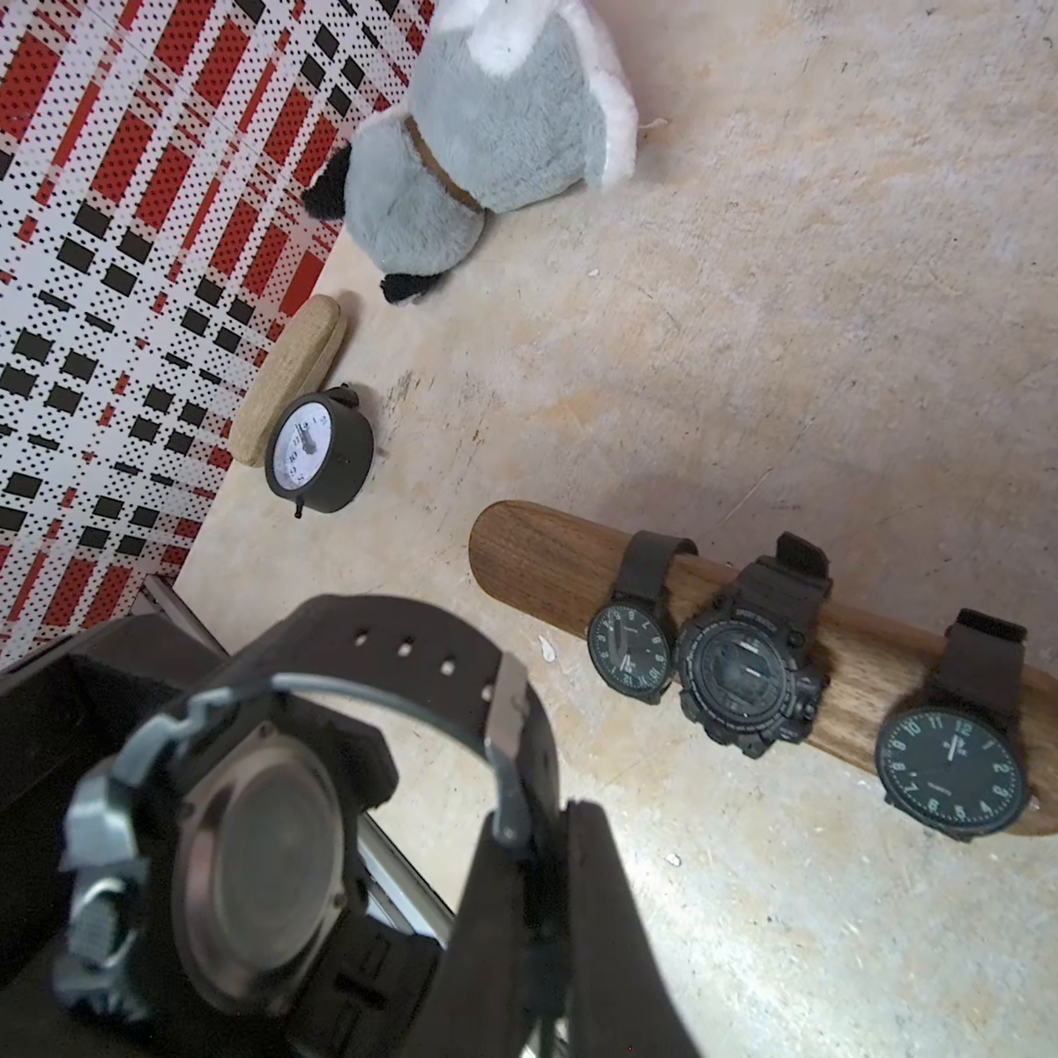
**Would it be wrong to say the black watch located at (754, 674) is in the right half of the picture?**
No.

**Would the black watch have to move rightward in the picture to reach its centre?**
No.

